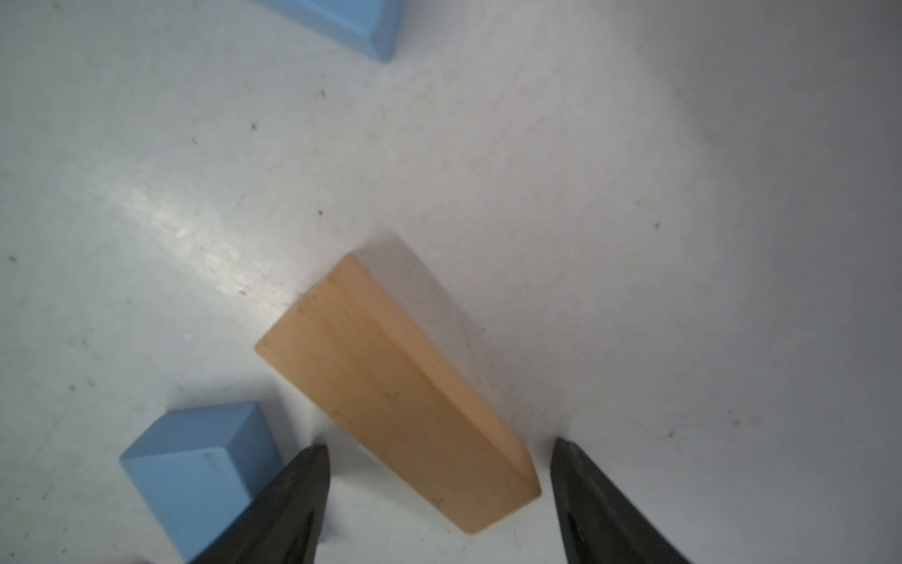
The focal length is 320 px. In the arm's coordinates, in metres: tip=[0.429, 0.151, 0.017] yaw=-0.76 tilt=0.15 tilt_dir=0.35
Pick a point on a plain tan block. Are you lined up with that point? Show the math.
Plain tan block: pixel (465, 437)
Spot straight below the gripper: (445, 462)
Offset right in the image ≈ 0.003 m
Offset up in the image ≈ 0.023 m
Image right, in the arm's axes = (cos(yaw), sin(yaw)) = (cos(-0.76), sin(-0.76)) = (0.725, -0.689)
Image up, in the arm's axes = (-sin(yaw), cos(yaw)) = (0.689, 0.725)
Move = offset right · image right + offset up · image up = 0.003 · (0.725, -0.689) + 0.023 · (0.689, 0.725) = (0.018, 0.015) m
New position = tip + move = (0.429, 0.151) + (0.018, 0.015) = (0.447, 0.166) m
Distance to move = √(0.018² + 0.015²) = 0.023 m
Lined up (within 0.02 m)? 0.023 ≥ 0.02, so no
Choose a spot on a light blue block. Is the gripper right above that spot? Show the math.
Light blue block: pixel (202, 463)
Spot straight below the gripper: (445, 462)
Offset right in the image ≈ -0.059 m
Offset up in the image ≈ 0.016 m
Image right, in the arm's axes = (cos(yaw), sin(yaw)) = (cos(-0.76), sin(-0.76)) = (0.725, -0.689)
Image up, in the arm's axes = (-sin(yaw), cos(yaw)) = (0.689, 0.725)
Move = offset right · image right + offset up · image up = -0.059 · (0.725, -0.689) + 0.016 · (0.689, 0.725) = (-0.032, 0.052) m
New position = tip + move = (0.429, 0.151) + (-0.032, 0.052) = (0.397, 0.203) m
Distance to move = √((-0.032)² + 0.052²) = 0.061 m
Lined up (within 0.02 m)? 0.061 ≥ 0.02, so no
